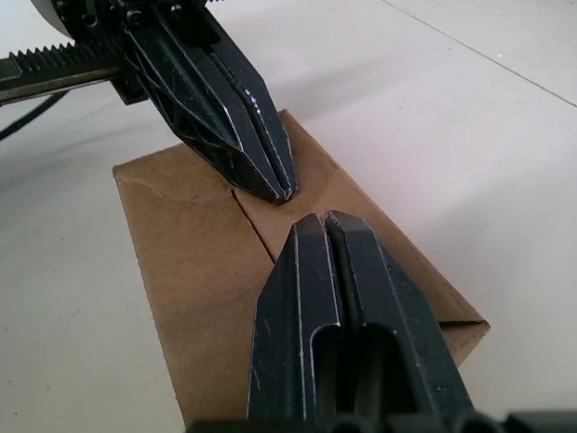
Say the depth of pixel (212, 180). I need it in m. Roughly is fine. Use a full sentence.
The z-distance from the camera to pixel (212, 180) is 0.12 m.
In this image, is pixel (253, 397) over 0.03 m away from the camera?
Yes
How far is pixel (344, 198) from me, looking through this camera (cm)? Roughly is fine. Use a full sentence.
Pixel (344, 198) lies at roughly 12 cm from the camera.
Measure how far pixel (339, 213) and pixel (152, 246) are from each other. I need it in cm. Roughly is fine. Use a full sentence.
The direct distance between pixel (339, 213) and pixel (152, 246) works out to 6 cm.
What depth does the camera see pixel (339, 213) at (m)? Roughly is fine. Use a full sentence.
Measured from the camera, pixel (339, 213) is 0.10 m away.
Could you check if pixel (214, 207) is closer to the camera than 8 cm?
No
